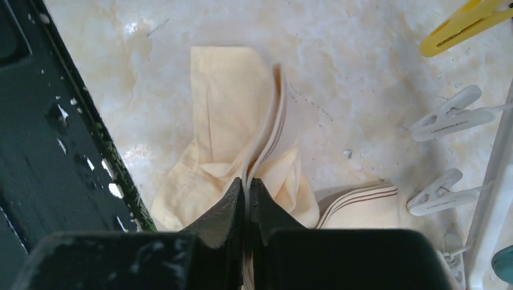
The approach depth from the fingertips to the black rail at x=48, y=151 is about 0.023 meters.
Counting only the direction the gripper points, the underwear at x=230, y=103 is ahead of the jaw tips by 0.072 meters.
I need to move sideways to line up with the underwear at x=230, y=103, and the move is 0.016 meters left.
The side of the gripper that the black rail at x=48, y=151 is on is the left.
